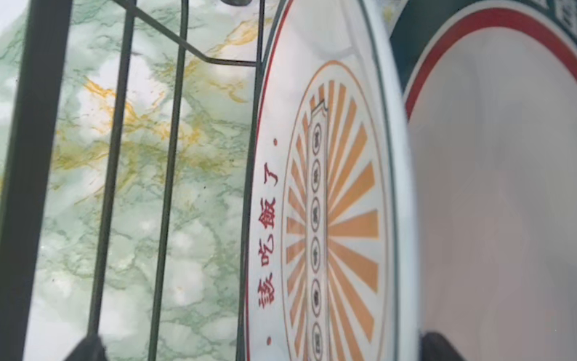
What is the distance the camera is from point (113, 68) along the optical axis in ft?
0.852

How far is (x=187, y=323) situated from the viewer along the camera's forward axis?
26.1 cm

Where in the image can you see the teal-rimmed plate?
(526, 187)

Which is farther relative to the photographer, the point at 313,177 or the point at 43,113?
the point at 313,177

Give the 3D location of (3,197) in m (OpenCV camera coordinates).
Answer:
(-0.062, 0.003, 0.104)

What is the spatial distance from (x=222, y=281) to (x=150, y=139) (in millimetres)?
79

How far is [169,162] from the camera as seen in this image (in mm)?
257

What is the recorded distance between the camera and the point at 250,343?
202mm

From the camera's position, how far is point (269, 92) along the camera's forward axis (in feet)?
0.628

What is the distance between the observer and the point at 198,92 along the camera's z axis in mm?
259

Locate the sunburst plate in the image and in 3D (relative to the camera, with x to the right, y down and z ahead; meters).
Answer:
(333, 201), at (0.012, 0.004, 0.135)

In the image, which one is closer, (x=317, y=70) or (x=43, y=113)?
(x=43, y=113)

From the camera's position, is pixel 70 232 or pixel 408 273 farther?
pixel 70 232

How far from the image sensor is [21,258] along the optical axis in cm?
10.7

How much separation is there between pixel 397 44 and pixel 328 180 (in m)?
0.081

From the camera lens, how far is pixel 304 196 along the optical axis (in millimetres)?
160

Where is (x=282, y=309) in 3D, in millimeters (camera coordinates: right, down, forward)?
(-3, 38, 173)

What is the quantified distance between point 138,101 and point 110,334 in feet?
0.373

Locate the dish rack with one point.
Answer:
[43,38]

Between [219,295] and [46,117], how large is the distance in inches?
6.61
